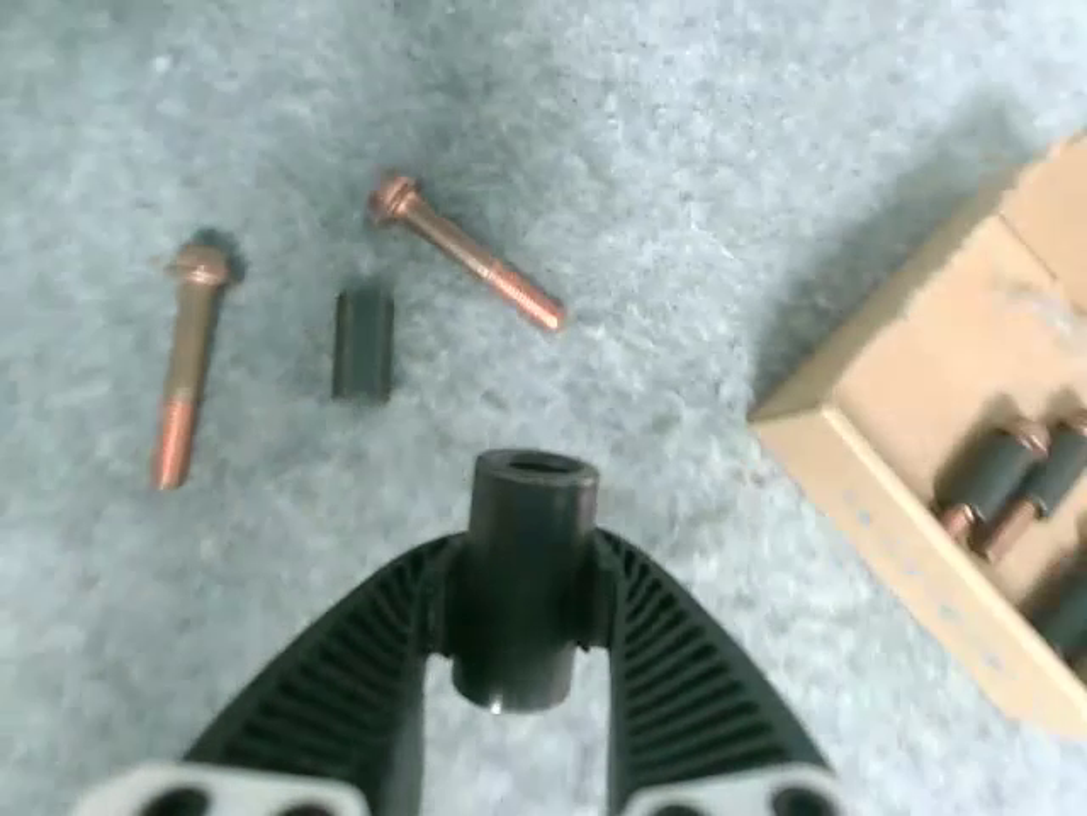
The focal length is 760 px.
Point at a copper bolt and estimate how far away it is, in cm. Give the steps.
Position in the image: (394, 203)
Edges: (376, 189), (562, 305)
Size in pixels = √((562 − 376)² + (305 − 189)²) = 219 px
Physical size ≈ 6.9 cm
Distance = focal length × physical size ÷ size in pixels = 760 × 6.9 ÷ 219 = 23.9 cm
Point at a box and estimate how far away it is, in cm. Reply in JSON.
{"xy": [968, 340], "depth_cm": 29.6}
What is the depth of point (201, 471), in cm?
23.0
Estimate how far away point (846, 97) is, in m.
0.297
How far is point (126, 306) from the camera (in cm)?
23.1
